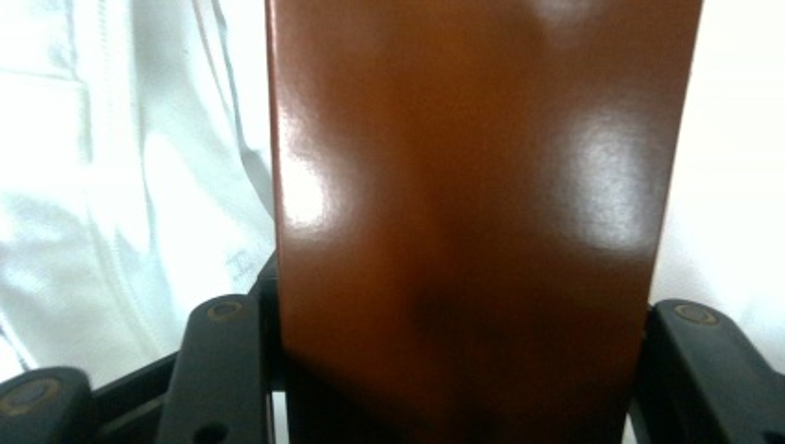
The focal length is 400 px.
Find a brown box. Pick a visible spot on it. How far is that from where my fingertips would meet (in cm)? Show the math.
Where the fingertips would meet: at (423, 245), depth ≈ 11.2 cm
Brown box: at (473, 185), depth ≈ 6.4 cm
Ahead = object depth - fingertip depth = 6.4 - 11.2 = -4.8 cm
Right of the fingertips ≈ 0.4 cm
Down from the fingertips ≈ -1.2 cm
Distance = √(ahead² + right² + down²) = √((-4.8)² + 0.4² + (-1.2)²) = 5.0 cm
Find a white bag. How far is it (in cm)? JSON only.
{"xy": [121, 185], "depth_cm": 12.4}
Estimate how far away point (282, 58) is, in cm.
6.1
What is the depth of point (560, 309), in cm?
6.8
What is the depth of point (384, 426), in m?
0.074
